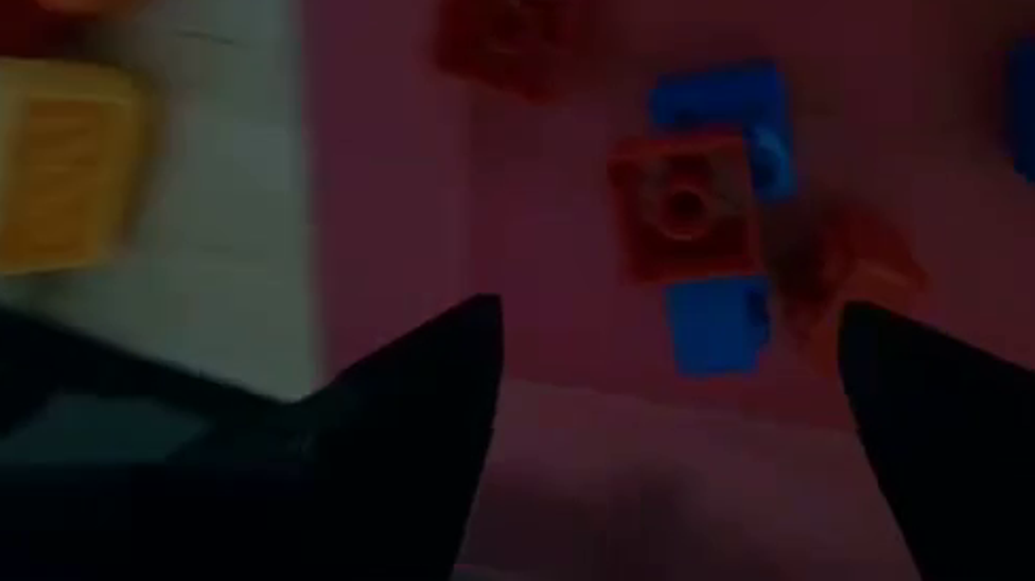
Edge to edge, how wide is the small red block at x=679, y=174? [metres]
0.031 meters
